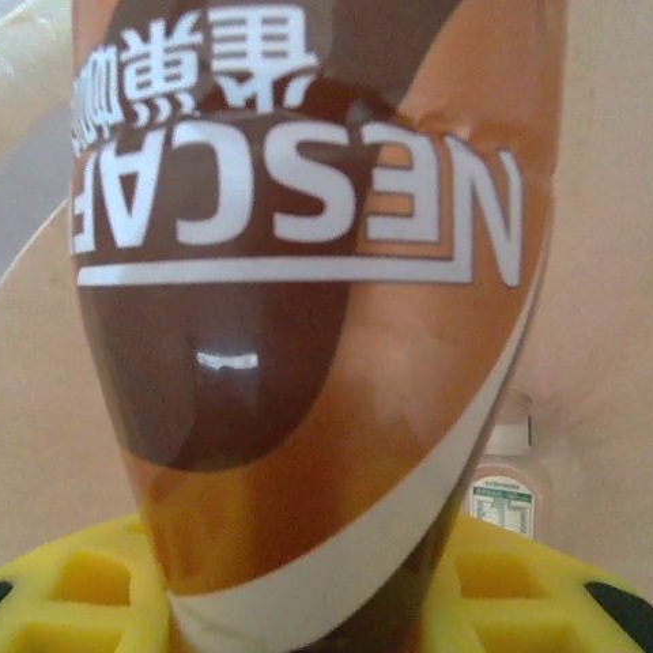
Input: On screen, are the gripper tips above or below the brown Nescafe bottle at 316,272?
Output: below
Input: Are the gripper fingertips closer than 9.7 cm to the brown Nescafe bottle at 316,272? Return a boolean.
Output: true
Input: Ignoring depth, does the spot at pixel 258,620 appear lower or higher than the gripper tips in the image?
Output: lower
